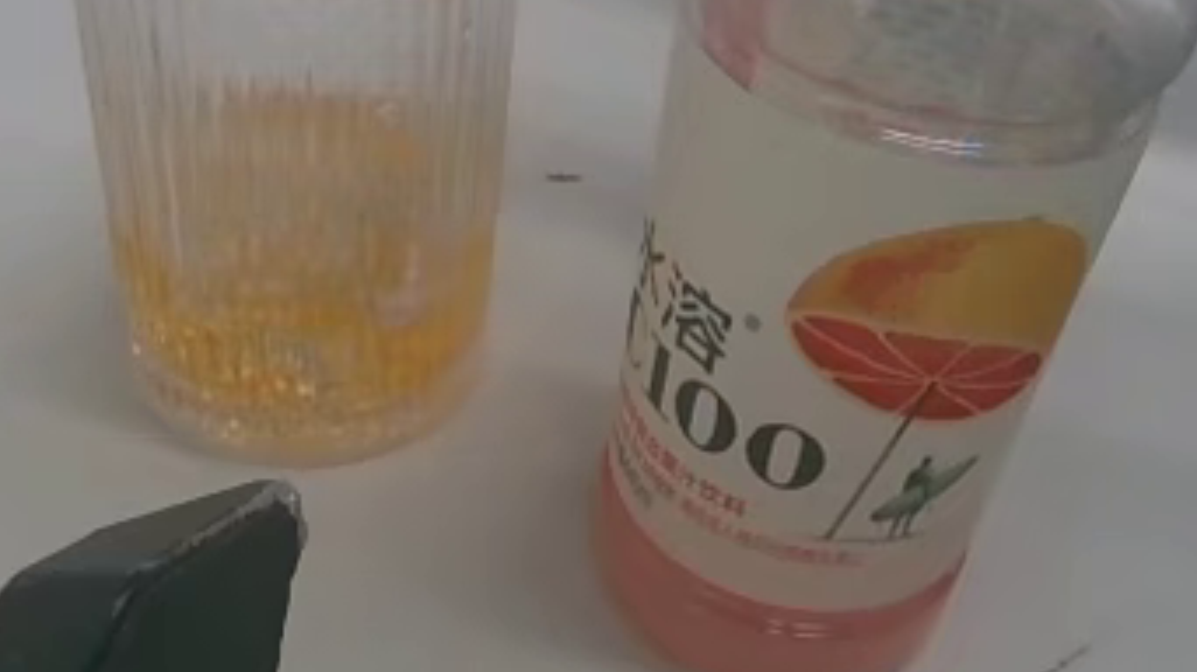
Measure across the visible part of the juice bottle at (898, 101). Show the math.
Real size ≈ 5.8 cm
Edges: (674, 65), (1143, 142)
Apparent size = √((1143 − 674)² + (142 − 65)²) = 475 px
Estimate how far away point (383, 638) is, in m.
0.220
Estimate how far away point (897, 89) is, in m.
0.161
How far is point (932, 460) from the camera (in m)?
0.193
